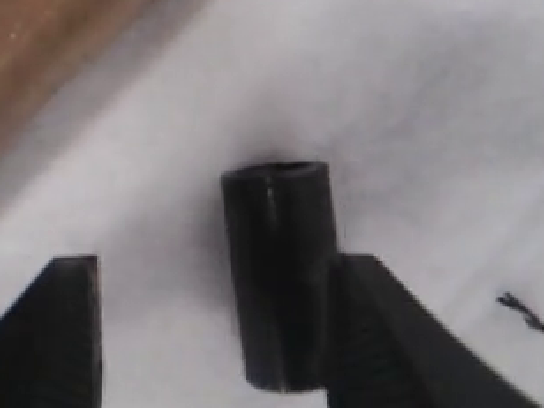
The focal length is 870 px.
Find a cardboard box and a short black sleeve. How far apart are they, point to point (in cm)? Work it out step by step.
Cardboard box: at (82, 2), depth ≈ 9.9 cm
Short black sleeve: at (278, 271), depth ≈ 13.7 cm
Difference across the image ≈ 4.6 cm
Depth difference = 13.7 − 9.9 = 3.8 cm
Total distance = √(difference across the image² + depth difference²) = √(4.6² + 3.8²) = 6.0 cm
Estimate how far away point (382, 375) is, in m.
0.090
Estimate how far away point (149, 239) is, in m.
0.148
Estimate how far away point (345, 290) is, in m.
0.104
